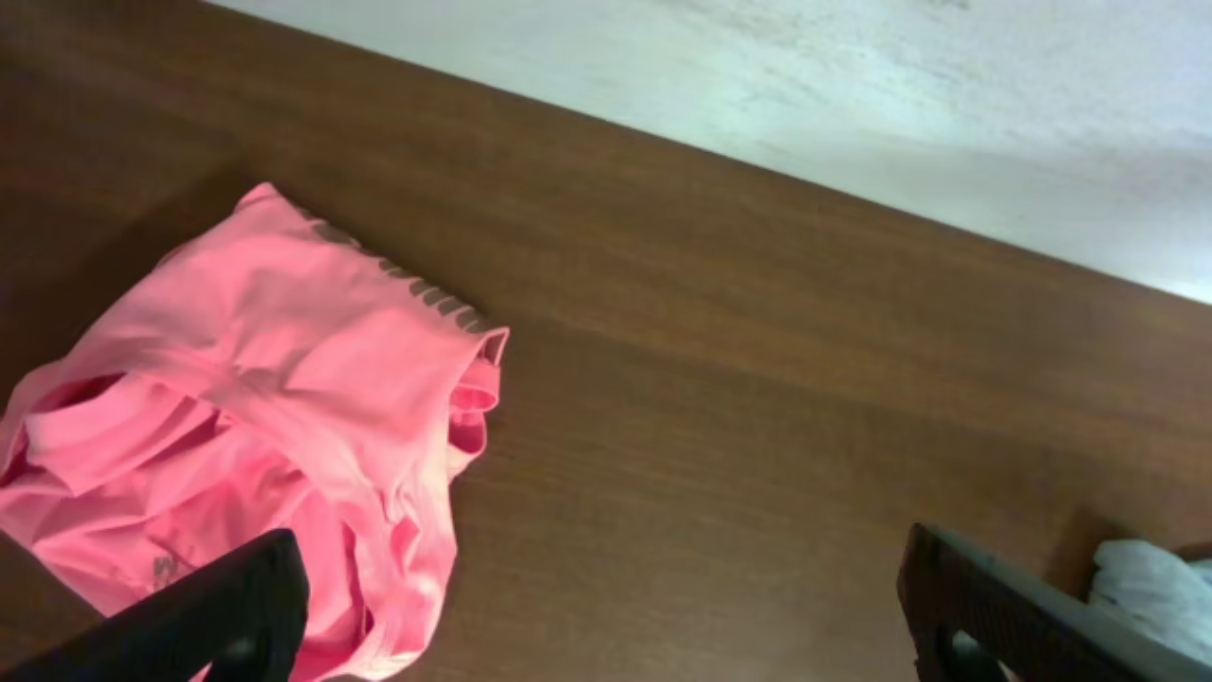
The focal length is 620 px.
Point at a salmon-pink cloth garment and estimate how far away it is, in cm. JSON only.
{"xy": [267, 400], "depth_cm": 29.0}
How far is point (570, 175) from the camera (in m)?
0.410
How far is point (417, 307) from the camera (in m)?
0.325
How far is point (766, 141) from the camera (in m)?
0.410
